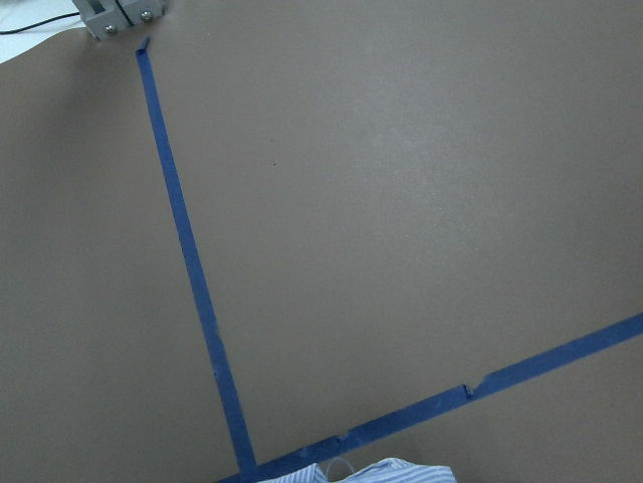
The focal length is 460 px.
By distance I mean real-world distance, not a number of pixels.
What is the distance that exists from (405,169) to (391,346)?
0.120 meters

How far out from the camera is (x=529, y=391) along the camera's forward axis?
9.55 inches

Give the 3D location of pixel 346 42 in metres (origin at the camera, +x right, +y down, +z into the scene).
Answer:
(0.018, -0.155, 0.367)

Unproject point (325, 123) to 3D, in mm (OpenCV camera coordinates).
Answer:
(2, -85, 339)

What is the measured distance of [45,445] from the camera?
0.274 m

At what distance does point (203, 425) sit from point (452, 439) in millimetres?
136

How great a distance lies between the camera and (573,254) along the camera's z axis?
269mm

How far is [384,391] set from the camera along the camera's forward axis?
0.251 meters

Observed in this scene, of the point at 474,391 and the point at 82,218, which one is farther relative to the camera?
the point at 82,218

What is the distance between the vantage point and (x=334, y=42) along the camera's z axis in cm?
36.9

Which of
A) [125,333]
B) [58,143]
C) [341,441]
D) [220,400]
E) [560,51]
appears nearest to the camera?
[341,441]

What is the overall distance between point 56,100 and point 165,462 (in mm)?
308

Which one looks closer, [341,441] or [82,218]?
[341,441]

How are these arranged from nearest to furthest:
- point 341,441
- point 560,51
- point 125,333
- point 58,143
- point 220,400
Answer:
point 341,441
point 220,400
point 125,333
point 560,51
point 58,143

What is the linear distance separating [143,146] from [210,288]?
13.4 centimetres

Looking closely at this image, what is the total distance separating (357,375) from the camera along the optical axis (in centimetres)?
25.8

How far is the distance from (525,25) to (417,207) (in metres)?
0.172

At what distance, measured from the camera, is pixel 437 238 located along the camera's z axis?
0.945 feet

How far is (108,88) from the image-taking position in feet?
1.269

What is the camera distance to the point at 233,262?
304 mm

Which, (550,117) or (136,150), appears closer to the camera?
(550,117)

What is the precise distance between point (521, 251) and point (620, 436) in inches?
4.18

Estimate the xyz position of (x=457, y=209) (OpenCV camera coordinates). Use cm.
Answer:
(8.5, -1.9, 29.4)
